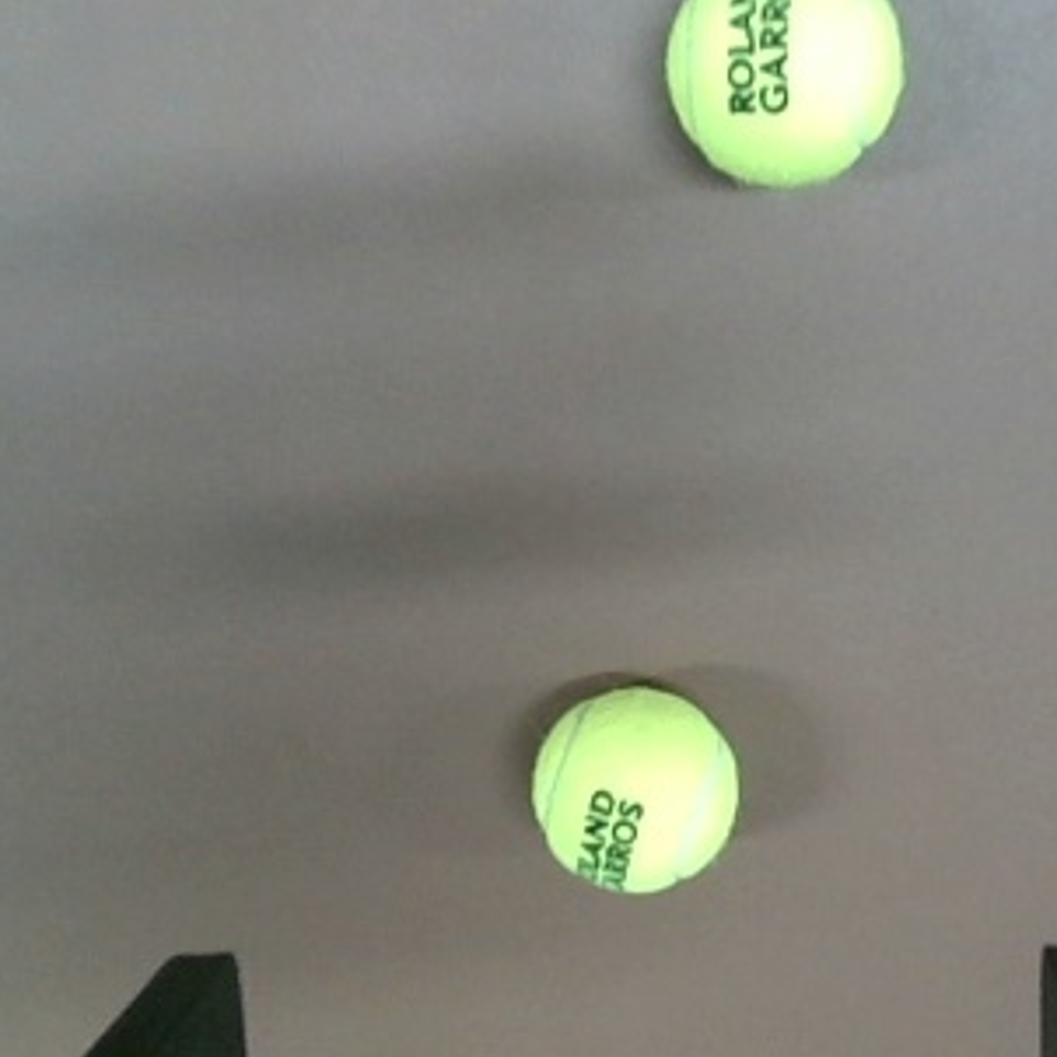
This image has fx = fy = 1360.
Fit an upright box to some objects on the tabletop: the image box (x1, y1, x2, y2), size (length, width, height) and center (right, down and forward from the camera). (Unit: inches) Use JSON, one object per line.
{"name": "yellow tennis ball", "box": [532, 686, 738, 892], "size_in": [2.4, 2.4, 2.4], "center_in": [1.5, 3.1, 18.2]}

